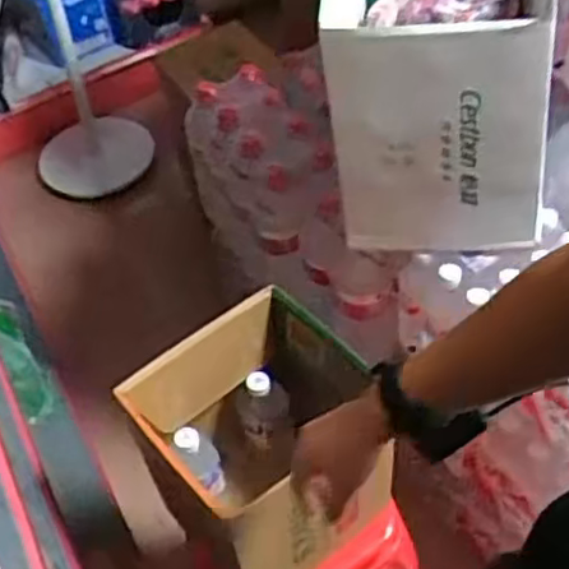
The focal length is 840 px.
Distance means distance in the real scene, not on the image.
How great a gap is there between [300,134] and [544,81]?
1.766ft

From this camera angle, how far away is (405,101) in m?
1.035

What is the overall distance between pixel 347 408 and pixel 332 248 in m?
0.631

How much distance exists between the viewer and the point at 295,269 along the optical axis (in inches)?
62.20

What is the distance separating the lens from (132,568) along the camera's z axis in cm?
134.6

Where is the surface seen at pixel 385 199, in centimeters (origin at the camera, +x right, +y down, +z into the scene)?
(14.0, -11.7, 116.8)

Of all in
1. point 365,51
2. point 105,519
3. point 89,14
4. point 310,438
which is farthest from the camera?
point 89,14

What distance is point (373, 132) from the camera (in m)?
1.060

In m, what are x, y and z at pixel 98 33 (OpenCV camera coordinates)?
(-0.512, -0.690, 2.354)

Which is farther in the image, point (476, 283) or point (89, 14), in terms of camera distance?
point (89, 14)

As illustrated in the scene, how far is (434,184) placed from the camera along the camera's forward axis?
1.157 metres

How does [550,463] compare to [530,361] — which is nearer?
[530,361]

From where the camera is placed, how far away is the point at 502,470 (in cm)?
129.3

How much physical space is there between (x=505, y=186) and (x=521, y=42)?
20.4cm

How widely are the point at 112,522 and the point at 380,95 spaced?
0.948 metres

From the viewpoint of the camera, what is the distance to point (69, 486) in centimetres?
157.2

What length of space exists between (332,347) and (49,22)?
162.5cm

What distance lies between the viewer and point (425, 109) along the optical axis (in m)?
1.044

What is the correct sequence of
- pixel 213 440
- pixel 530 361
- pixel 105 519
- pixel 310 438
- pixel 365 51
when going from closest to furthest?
pixel 530 361, pixel 310 438, pixel 365 51, pixel 213 440, pixel 105 519

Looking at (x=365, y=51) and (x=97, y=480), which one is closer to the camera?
(x=365, y=51)

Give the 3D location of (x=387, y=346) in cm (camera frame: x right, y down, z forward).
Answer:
(17.4, 10.5, 142.3)

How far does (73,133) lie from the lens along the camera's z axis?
227.1 centimetres

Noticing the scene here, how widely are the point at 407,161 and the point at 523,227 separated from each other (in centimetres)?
19.3
